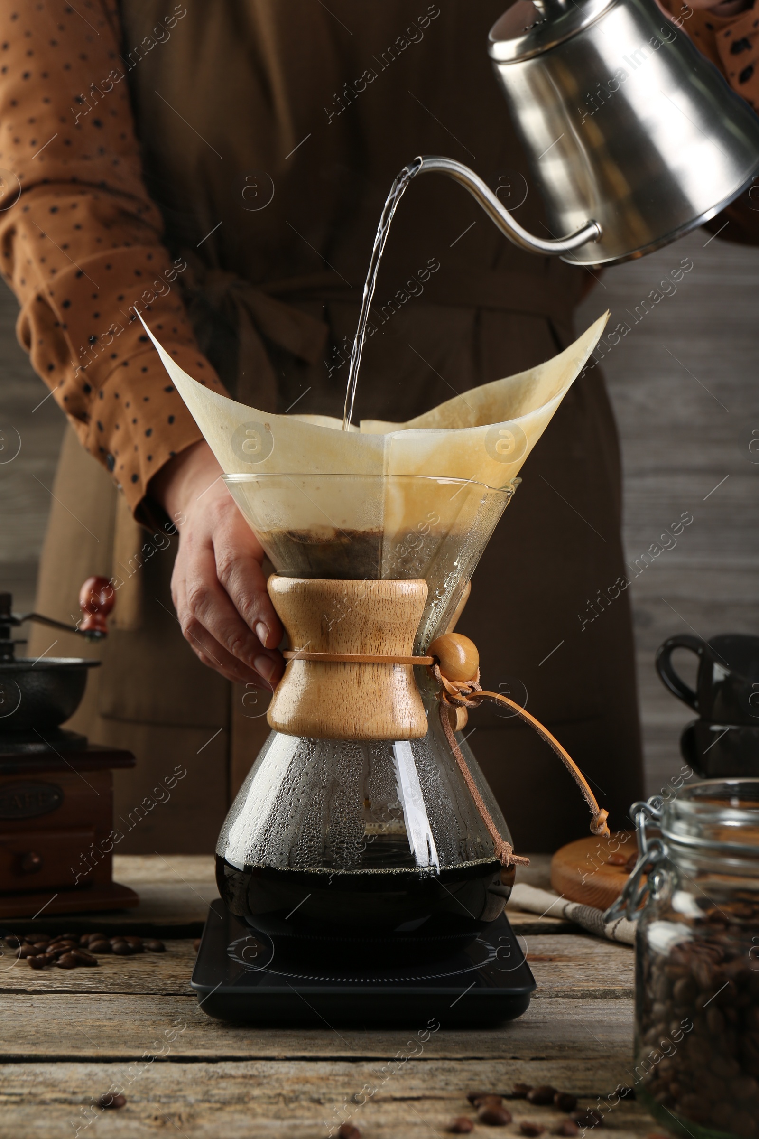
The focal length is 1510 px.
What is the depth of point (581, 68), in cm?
78.9
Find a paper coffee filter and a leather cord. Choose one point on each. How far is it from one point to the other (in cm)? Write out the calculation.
Paper coffee filter: at (383, 445), depth ≈ 66.3 cm
Leather cord: at (477, 696), depth ≈ 68.7 cm
Difference in the image plane ≈ 12.0 cm
Depth difference = 68.7 − 66.3 = 2.4 cm
Total distance = √(difference in the image plane² + depth difference²) = √(12.0² + 2.4²) = 12.2 cm
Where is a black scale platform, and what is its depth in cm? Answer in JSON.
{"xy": [358, 992], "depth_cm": 64.8}
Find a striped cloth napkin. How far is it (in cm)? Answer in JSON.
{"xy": [570, 912], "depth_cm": 81.0}
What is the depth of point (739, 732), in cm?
98.0
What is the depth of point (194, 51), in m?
1.095
